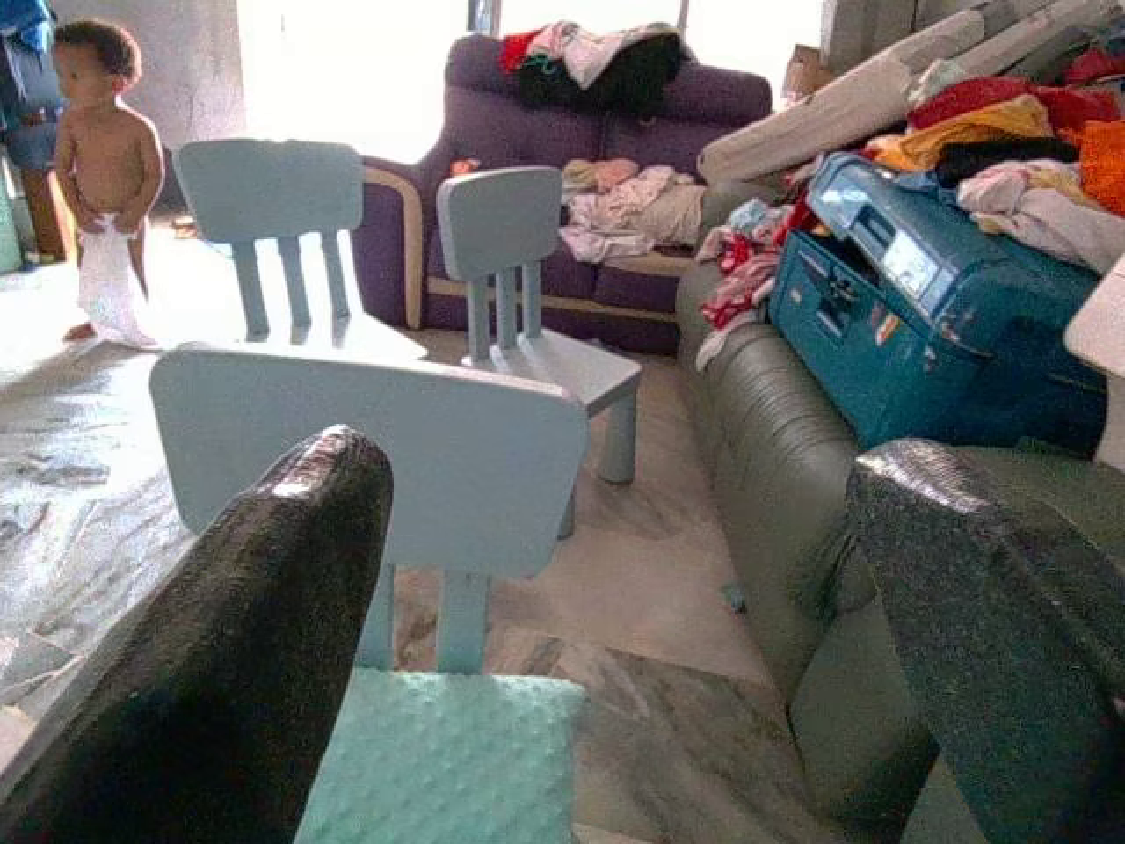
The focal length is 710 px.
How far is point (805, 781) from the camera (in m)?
0.93
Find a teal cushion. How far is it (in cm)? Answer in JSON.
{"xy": [435, 756], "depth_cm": 52.4}
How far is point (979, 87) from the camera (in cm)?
92.4
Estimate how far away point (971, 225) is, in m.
0.81
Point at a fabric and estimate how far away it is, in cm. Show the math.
Pixel: (111, 298)
Opposite edges: (98, 234), (123, 343)
Size in pixels = √((123 - 98)² + (343 - 234)²) = 112 px
Physical size ≈ 24.7 cm
Depth = focal length · physical size / size in pixels = 710 · 24.7 / 112 = 156.6 cm
